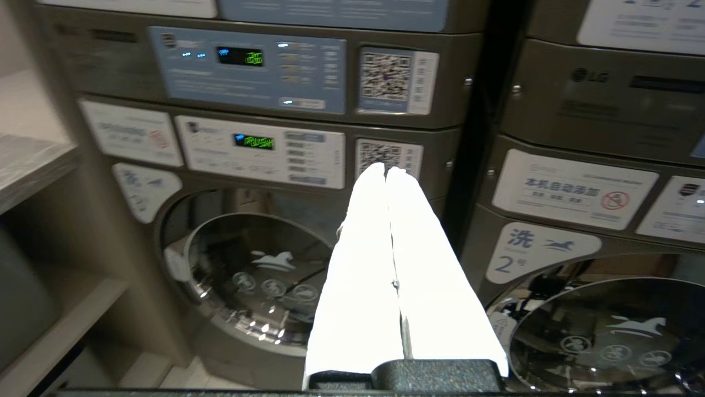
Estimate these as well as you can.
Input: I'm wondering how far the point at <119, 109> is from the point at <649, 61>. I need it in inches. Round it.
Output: ~30 in.
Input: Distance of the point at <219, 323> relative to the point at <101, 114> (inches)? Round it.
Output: ~24 in.
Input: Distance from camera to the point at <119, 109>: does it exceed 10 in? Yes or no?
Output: Yes.
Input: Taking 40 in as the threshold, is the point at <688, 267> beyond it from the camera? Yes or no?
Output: No.
